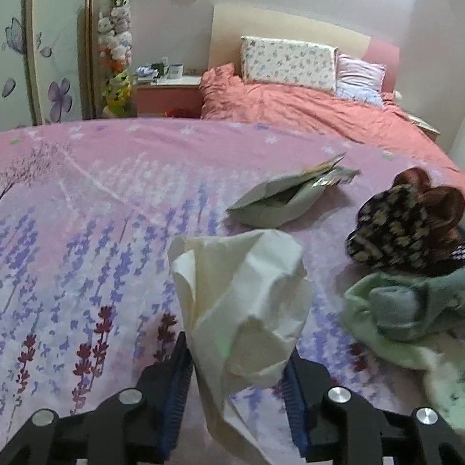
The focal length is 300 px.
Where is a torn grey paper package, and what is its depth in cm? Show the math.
Position in the image: (276, 201)
Edge pixels: (285, 174), (303, 213)
Size in the image = √((303 - 285)² + (213 - 174)²) = 43 px
True size ≈ 3.5 cm
Depth = focal length × true size / size in the image = 300 × 3.5 / 43 = 24.4 cm
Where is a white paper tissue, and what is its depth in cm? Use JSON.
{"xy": [244, 291], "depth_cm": 9.1}
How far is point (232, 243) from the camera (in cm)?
10.5
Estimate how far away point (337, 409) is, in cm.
6.9
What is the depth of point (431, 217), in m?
0.178
